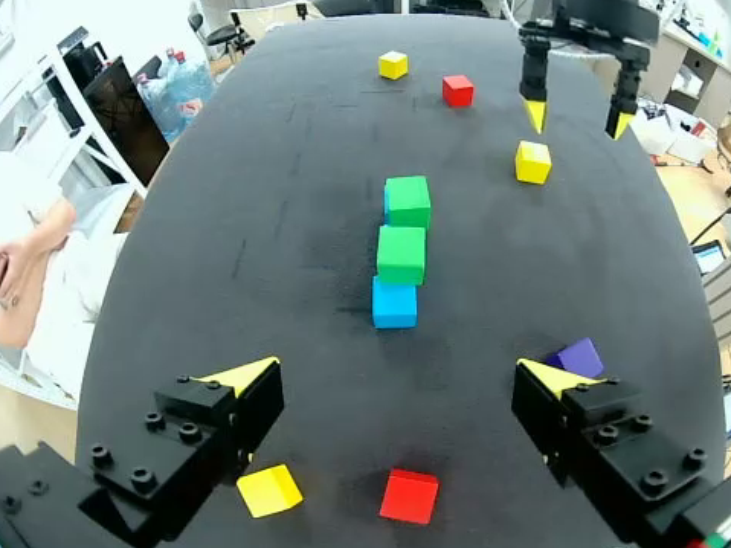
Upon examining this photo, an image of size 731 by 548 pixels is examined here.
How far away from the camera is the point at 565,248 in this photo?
9.98 inches

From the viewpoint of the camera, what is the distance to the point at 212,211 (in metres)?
0.32

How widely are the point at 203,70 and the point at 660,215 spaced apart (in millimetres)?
2196

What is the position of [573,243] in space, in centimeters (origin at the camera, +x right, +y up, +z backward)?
(19.3, 2.5, -25.5)

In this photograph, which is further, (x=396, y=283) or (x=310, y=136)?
(x=310, y=136)

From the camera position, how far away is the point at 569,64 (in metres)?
0.41

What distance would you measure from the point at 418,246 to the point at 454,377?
0.326 ft

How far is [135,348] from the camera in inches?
9.96

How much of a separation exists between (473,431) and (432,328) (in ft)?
0.28

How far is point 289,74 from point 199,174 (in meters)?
0.24

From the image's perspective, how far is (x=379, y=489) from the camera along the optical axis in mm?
189

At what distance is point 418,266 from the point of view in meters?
0.20

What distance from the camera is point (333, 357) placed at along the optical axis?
23.6 centimetres

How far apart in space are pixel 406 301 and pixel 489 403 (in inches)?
3.83

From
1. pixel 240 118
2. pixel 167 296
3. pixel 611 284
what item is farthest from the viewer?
pixel 240 118

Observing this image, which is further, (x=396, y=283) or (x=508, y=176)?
(x=508, y=176)

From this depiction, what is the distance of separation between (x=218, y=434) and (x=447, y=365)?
18.5 centimetres

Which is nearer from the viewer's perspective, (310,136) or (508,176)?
(508,176)

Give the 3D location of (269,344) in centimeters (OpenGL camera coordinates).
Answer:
(-7.7, -5.7, -24.6)

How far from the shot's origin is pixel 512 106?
351mm

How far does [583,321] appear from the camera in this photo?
0.22 m

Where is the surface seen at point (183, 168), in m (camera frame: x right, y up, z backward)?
(-0.244, 0.132, -0.361)

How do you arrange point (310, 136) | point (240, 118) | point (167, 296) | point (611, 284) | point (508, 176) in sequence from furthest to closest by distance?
1. point (240, 118)
2. point (310, 136)
3. point (508, 176)
4. point (167, 296)
5. point (611, 284)
